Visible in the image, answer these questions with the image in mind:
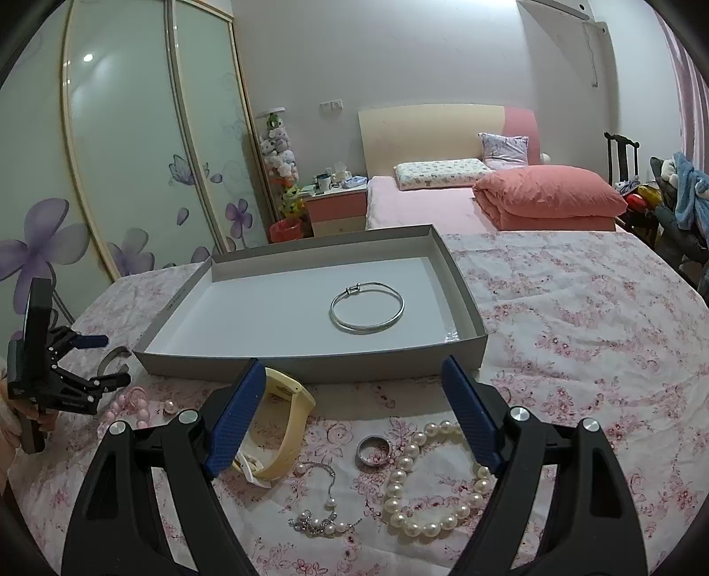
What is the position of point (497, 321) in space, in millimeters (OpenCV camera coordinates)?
(129, 30, 221)

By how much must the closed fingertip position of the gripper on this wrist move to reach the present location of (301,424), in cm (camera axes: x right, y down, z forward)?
(-3.4, 4.8, 2.3)

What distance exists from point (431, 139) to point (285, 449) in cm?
215.6

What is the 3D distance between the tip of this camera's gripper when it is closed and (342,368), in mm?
59

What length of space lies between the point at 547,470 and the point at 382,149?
2.13 m

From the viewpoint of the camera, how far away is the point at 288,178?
195.7 cm

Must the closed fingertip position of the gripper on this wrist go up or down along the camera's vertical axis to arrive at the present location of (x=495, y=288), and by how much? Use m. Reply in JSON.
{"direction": "up", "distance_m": 0.036}

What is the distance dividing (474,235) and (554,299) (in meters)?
0.17

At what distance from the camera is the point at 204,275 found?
35.8 centimetres

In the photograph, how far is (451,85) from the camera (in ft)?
5.22

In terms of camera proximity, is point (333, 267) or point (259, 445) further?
point (333, 267)

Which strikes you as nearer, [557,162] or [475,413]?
[475,413]

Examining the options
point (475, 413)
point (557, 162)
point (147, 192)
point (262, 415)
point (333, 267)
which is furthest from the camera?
point (557, 162)

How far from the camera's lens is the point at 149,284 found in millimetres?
431

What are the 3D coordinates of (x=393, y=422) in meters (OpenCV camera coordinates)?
(0.026, 0.089, 0.163)

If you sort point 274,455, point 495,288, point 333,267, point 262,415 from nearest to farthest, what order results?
point 274,455 < point 262,415 < point 495,288 < point 333,267

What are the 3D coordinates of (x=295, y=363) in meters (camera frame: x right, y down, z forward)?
(-0.041, 0.052, 0.183)

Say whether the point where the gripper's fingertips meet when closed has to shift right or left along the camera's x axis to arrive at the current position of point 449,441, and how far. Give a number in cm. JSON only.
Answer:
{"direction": "right", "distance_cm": 5.8}

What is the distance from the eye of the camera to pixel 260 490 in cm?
12.9

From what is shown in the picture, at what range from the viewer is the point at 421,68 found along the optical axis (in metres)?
1.55

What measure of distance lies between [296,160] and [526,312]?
2215 mm

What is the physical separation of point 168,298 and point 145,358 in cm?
18.6

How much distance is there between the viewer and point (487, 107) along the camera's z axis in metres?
1.60

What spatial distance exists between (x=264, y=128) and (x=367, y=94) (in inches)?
33.35

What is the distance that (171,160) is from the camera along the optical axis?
1.09 m

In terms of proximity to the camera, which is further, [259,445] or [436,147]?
[436,147]

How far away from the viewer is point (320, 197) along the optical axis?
1874 mm
